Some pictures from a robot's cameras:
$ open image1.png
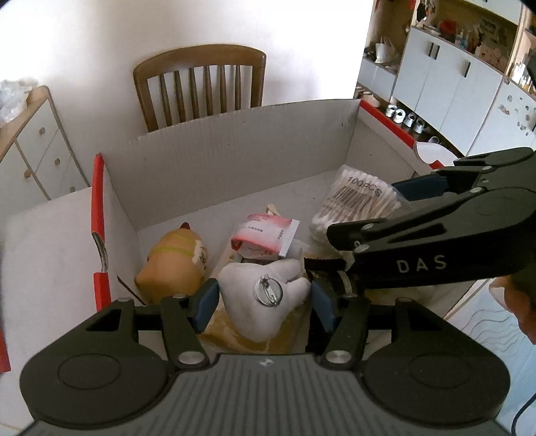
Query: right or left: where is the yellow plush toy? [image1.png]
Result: left
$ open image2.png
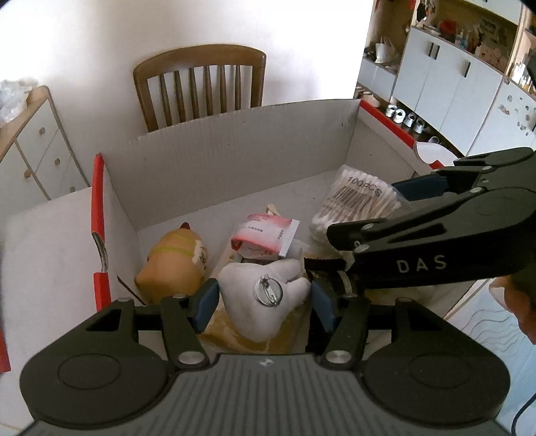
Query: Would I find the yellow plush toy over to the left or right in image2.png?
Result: left
